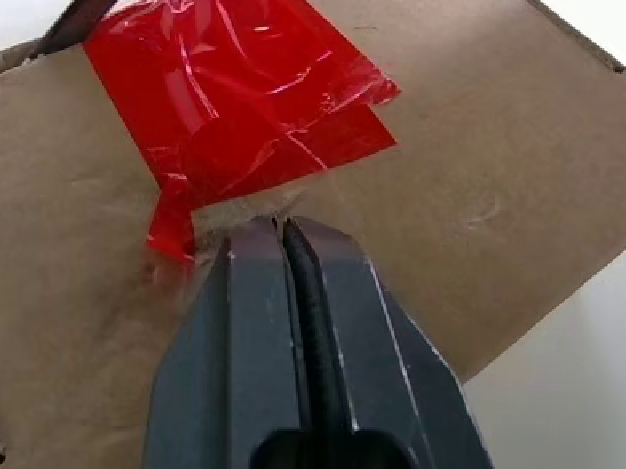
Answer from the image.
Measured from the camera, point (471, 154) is 130 mm away.
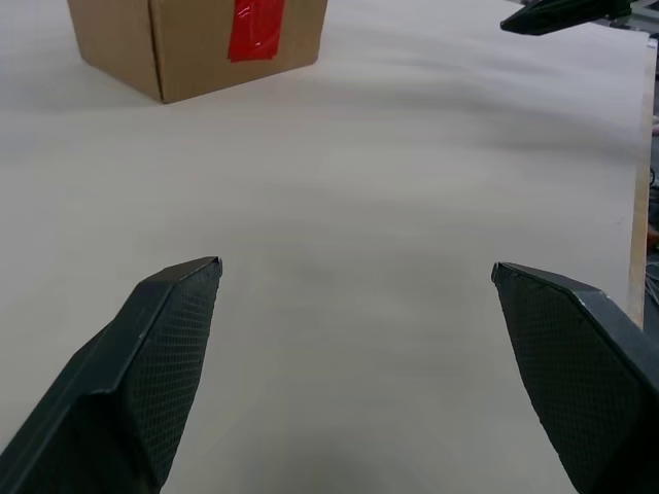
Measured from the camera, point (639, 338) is 62 mm away.
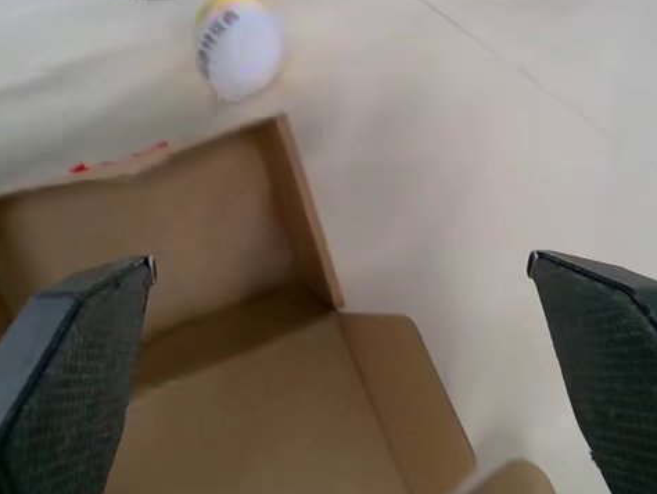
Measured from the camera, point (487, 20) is 478 mm away.
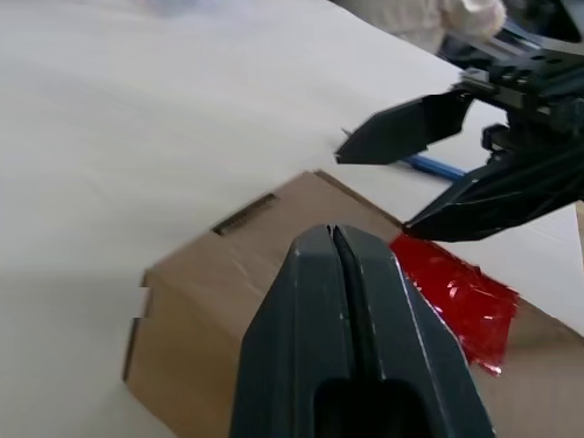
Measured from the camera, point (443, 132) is 230 mm away.
